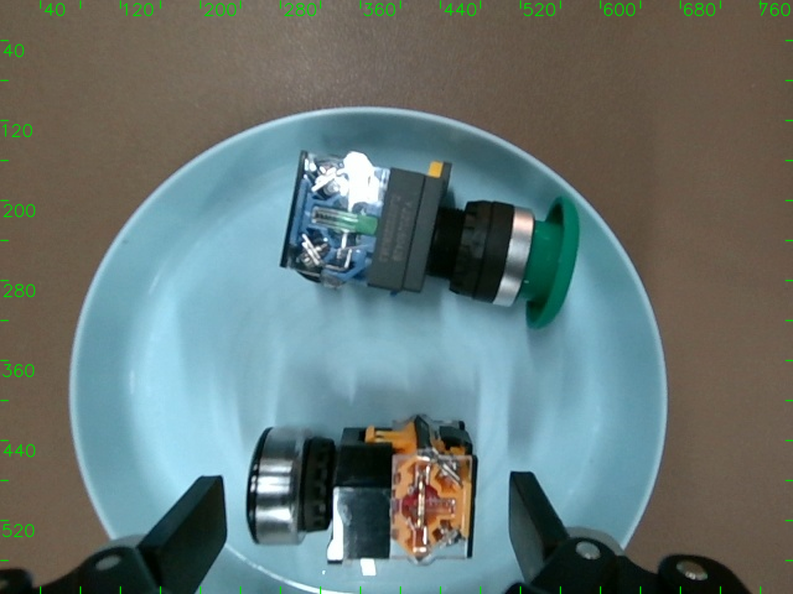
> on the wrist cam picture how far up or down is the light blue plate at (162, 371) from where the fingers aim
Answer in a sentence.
The light blue plate at (162, 371) is 1.5 inches up.
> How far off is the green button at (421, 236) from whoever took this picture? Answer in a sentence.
The green button at (421, 236) sits about 5.1 inches away.
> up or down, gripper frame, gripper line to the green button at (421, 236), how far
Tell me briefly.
Looks like 3.3 inches up.
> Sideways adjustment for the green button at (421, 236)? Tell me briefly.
0.6 inches right, more or less.
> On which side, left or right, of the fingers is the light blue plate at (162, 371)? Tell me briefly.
Left, no doubt.
